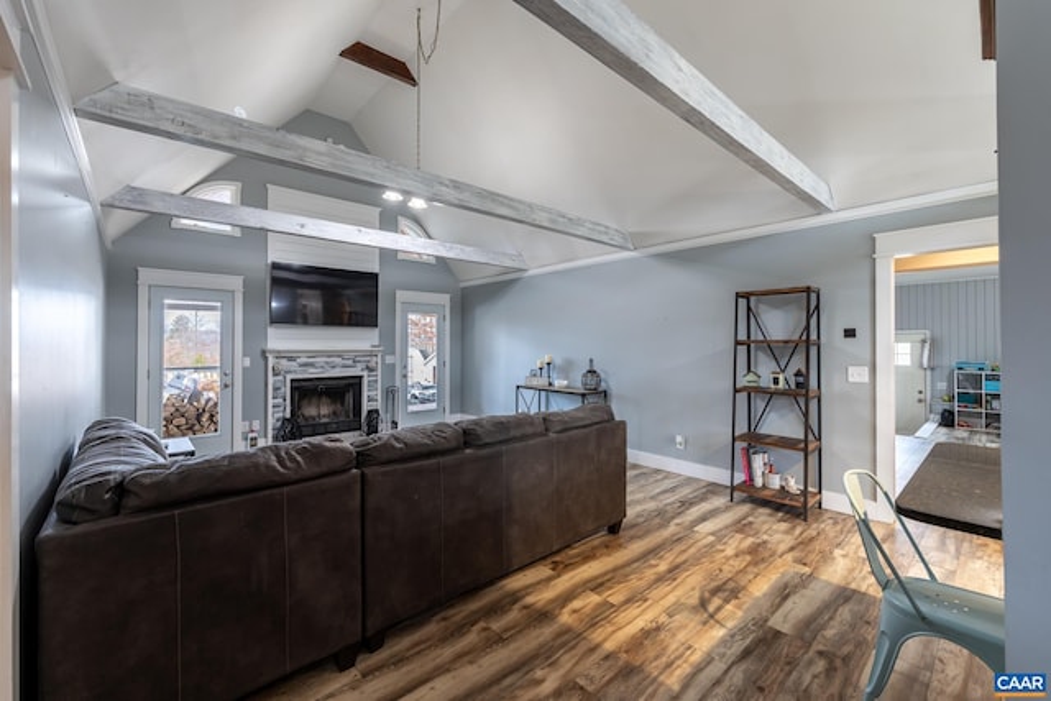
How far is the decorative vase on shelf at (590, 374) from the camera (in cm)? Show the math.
Endpoints: (591, 358), (592, 391)
Real size ~ 39.1 cm
Apparent size = sqrt((592 - 591)**2 + (391 - 358)**2) = 33 px
Focal length ~ 440 px
Distance = focal length * real size / apparent size = 440 * 39.1 / 33 = 521.3 cm
